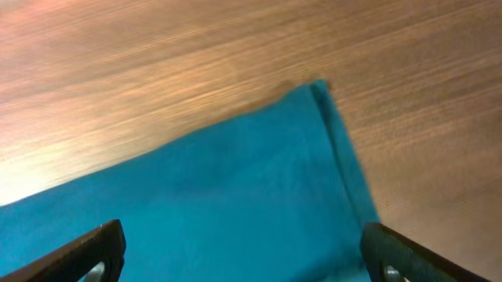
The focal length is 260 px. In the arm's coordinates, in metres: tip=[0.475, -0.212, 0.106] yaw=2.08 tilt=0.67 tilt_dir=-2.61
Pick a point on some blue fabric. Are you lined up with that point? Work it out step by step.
Blue fabric: at (241, 204)
Where the gripper would land, going straight down: (251, 216)
Gap right in the picture ≈ -0.009 m
Gap up in the picture ≈ 0.008 m
Picture right, in the arm's axes = (cos(yaw), sin(yaw)) = (cos(2.08), sin(2.08)) = (-0.487, 0.873)
Picture up, in the arm's axes = (-sin(yaw), cos(yaw)) = (-0.873, -0.487)
Move = gap right · picture right + gap up · picture up = -0.009 · (-0.487, 0.873) + 0.008 · (-0.873, -0.487) = (-0.003, -0.012) m
New position = tip + move = (0.475, -0.212) + (-0.003, -0.012) = (0.472, -0.224) m
Distance to move = √((-0.003)² + (-0.012)²) = 0.012 m
Lined up (within 0.02 m)? 0.012 < 0.02, so yes
